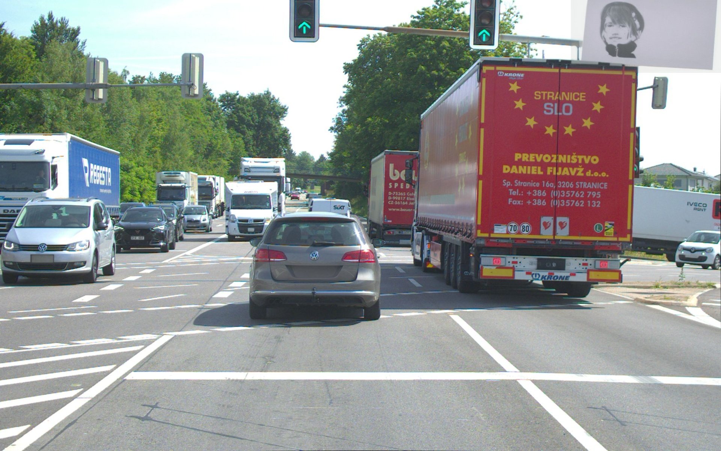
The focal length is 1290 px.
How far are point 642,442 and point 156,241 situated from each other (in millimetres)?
35151

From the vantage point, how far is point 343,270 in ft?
52.4

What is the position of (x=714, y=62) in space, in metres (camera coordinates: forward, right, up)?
(27.62, 7.65, 3.37)

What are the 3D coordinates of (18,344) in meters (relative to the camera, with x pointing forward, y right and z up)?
(14.33, -3.78, -1.36)

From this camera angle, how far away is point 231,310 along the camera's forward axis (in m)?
19.1

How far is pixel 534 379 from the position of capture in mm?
11611

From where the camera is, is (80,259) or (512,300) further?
(80,259)

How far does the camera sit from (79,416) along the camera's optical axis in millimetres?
9301

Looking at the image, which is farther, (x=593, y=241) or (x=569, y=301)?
(x=569, y=301)

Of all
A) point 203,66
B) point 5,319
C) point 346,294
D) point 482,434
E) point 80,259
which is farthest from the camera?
point 203,66

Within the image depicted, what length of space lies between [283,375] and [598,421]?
3475 mm

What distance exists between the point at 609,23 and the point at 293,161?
137 ft

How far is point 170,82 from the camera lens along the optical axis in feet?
125

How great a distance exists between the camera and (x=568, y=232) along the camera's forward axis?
20415 millimetres

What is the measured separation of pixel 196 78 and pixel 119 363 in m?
26.5

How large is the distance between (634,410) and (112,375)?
4711 mm

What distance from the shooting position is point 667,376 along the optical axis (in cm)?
1211

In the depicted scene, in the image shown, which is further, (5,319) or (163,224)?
(163,224)

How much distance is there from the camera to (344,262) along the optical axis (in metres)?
16.1

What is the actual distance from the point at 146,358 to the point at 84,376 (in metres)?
1.30

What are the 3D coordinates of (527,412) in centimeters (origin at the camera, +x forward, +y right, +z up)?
(977, 129, -144)

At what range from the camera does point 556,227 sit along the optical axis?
66.9 feet

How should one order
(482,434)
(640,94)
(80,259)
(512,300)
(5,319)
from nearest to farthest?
(482,434) < (5,319) < (640,94) < (512,300) < (80,259)
